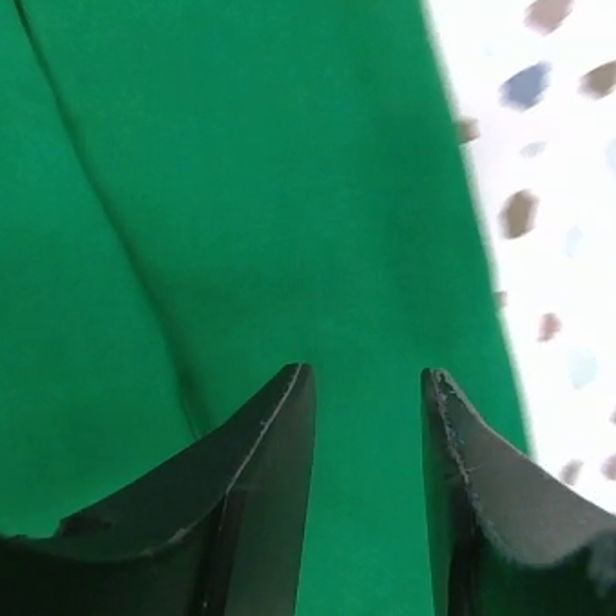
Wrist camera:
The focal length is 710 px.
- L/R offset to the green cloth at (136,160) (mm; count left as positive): 59
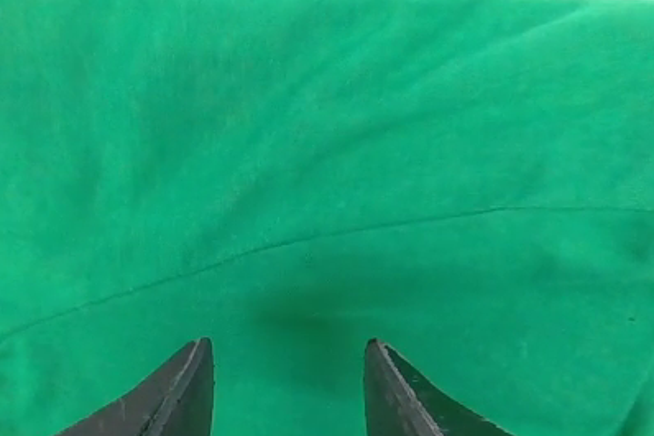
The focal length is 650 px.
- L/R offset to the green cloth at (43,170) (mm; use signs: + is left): 63
